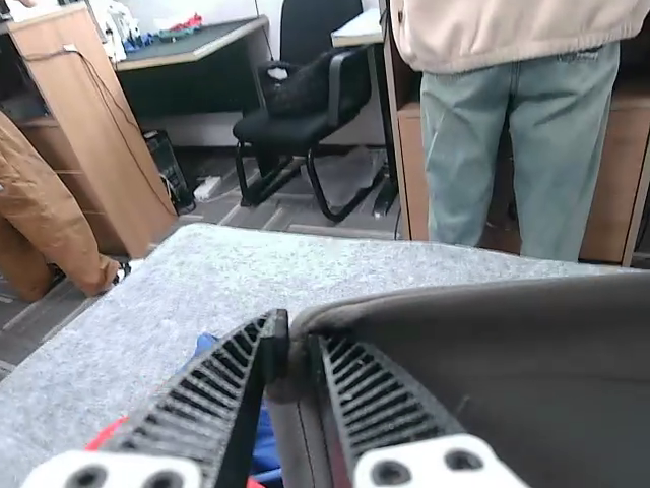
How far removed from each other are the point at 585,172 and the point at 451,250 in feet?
1.805

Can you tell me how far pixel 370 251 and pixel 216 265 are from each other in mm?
167

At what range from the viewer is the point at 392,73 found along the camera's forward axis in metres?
1.022

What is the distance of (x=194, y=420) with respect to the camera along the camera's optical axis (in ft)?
0.283

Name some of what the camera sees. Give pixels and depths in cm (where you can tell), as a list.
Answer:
- office chair (274, 129): 170.5 cm
- blue shirt (259, 447)
- red shirt (104, 436)

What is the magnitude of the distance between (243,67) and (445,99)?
139.7 cm

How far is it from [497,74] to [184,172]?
1939 millimetres

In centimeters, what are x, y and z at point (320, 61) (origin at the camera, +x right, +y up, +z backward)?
(2.4, 64.7, -168.1)

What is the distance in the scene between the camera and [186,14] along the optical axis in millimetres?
2128

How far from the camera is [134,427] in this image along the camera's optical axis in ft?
0.274

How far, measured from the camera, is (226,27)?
1.991m

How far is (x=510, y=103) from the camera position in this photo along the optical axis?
0.843 metres

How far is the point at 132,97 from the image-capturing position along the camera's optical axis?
2.204 metres

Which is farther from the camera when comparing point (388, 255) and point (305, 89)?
point (305, 89)

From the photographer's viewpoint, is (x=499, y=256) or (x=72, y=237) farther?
(x=72, y=237)

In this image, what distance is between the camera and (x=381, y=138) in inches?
82.94

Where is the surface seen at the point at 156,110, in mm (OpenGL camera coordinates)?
(-755, 622, -2230)

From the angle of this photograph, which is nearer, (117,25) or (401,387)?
(401,387)
